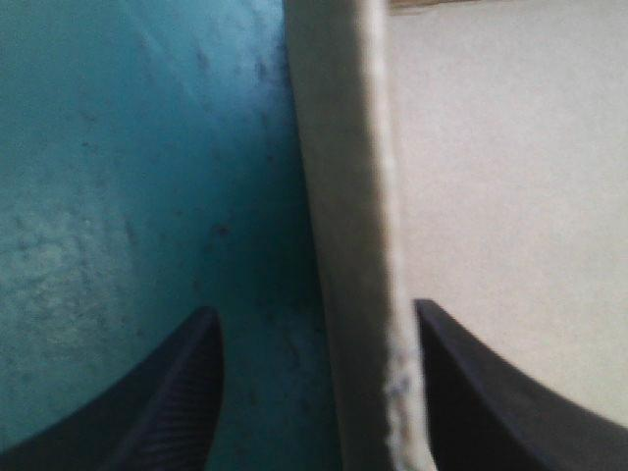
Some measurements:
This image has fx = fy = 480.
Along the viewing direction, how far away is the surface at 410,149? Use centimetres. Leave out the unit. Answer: 14.5
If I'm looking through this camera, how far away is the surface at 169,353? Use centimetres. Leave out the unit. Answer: 9.3
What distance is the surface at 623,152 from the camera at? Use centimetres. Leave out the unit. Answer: 14.9
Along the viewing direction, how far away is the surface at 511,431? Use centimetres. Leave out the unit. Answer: 6.5
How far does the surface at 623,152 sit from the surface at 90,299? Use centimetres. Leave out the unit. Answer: 16.9
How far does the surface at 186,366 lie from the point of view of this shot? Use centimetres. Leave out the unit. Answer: 9.0
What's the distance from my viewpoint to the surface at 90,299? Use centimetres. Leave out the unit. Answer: 15.1
